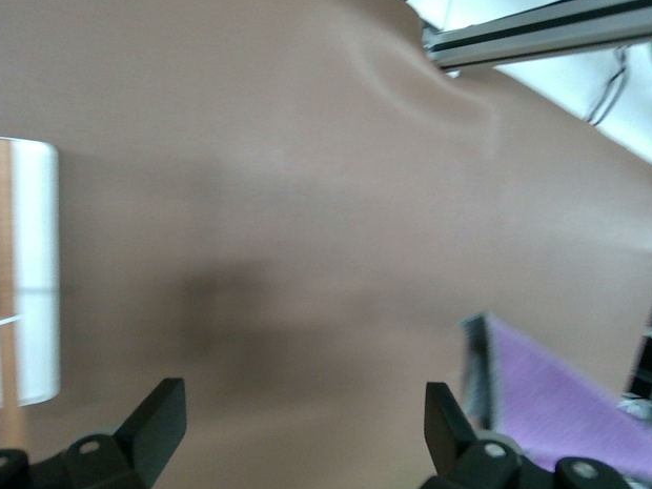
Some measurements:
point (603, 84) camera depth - 824 mm.
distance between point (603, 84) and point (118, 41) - 893 mm.
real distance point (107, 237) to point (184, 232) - 73 mm.
